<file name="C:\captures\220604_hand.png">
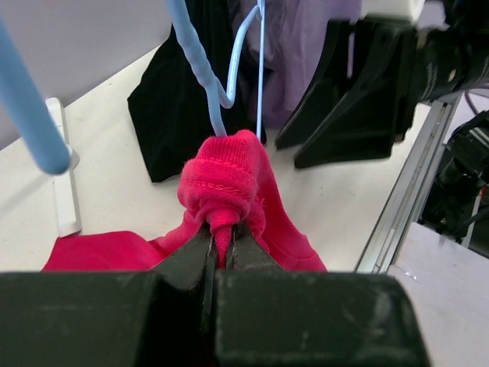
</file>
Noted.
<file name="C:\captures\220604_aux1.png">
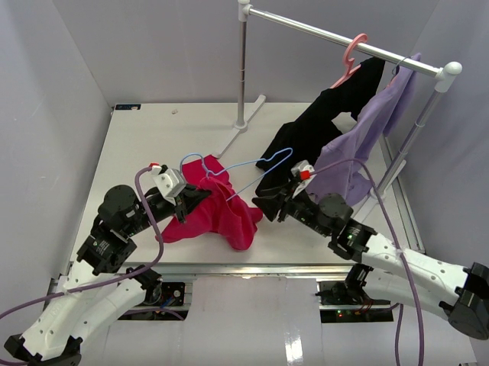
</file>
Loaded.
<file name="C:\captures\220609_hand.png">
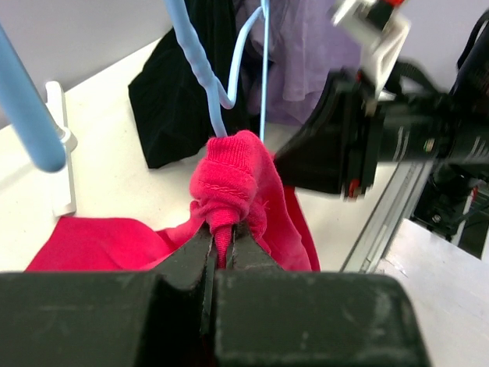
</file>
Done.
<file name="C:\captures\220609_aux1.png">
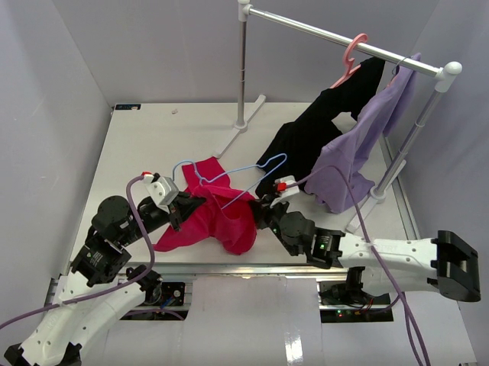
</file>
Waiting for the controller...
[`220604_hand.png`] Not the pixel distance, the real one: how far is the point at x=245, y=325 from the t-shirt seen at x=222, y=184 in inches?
3.4 in
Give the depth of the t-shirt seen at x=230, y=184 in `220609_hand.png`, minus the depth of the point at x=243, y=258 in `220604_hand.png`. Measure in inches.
1.2 in
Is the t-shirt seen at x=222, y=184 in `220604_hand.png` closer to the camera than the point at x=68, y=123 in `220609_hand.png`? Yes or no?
Yes
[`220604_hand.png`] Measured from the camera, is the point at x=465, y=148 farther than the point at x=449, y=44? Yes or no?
Yes
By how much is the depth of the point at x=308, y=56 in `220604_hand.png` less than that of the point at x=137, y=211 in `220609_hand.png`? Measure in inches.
5.3 in
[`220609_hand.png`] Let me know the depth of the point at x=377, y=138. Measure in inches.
9.3 in
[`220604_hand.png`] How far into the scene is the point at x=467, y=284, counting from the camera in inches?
17.6 in
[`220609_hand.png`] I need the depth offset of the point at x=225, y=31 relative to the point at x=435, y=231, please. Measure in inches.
-6.8 in
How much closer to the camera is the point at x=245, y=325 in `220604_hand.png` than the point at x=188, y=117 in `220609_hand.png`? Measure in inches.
17.3 in
